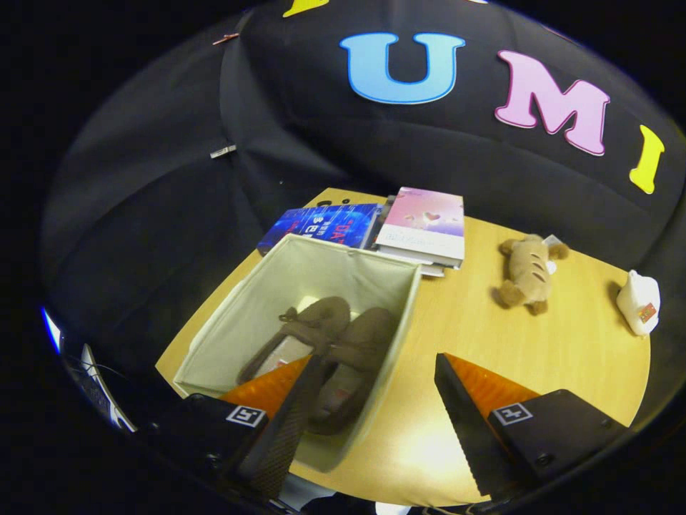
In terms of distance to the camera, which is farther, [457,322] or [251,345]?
[457,322]

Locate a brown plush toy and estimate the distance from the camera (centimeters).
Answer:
[528, 273], 34.4 centimeters

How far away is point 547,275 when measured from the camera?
331 mm

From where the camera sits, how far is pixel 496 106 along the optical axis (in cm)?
37.1

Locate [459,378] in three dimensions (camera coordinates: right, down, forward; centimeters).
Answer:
(5.7, 7.2, 9.4)

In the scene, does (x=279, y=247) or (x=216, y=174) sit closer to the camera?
(x=279, y=247)

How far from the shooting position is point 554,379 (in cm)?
22.1

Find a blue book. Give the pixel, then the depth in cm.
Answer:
[322, 225], 52.7 cm

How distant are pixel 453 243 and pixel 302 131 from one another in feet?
2.21

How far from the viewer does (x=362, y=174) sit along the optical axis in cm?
74.0

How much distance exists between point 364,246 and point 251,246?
0.65 m

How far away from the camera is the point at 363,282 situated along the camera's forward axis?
0.32 metres

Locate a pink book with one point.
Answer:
(423,225)

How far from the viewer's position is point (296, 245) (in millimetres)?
326

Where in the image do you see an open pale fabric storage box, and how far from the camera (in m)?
(391,325), 0.317 m

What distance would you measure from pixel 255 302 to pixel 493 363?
382 mm

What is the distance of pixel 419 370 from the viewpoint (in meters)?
0.31

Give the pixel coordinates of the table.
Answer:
[562, 357]

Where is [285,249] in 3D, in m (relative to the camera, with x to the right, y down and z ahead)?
(-0.082, -0.014, 0.327)

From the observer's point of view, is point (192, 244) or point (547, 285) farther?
point (192, 244)

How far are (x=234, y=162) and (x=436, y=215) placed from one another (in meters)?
0.78

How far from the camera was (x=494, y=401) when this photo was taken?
0.216 ft
